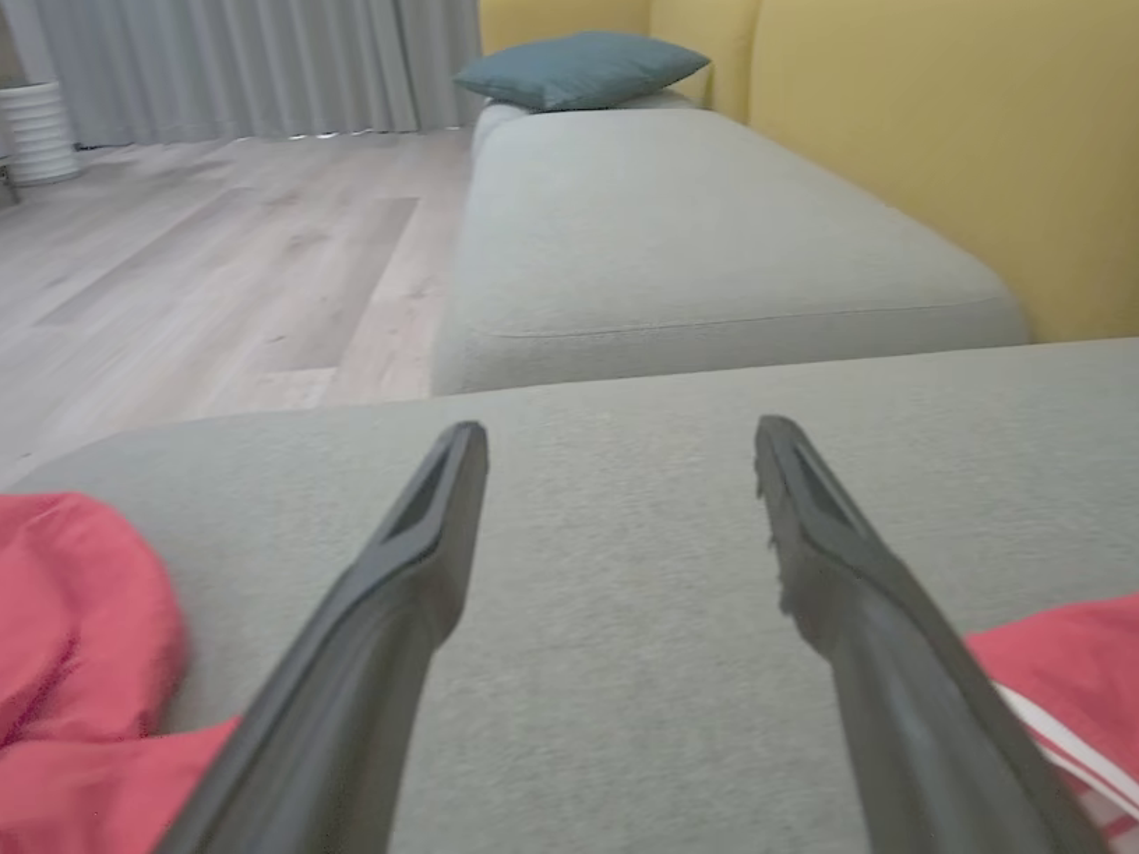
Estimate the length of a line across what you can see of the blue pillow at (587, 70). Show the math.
True size ≈ 64.5 cm
Opposite edges: (457, 82), (708, 59)
Apparent size = √((708 - 457)² + (82 - 59)²) = 252 px
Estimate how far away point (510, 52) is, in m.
1.730
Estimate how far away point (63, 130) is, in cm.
268.3
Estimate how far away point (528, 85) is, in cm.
155.9
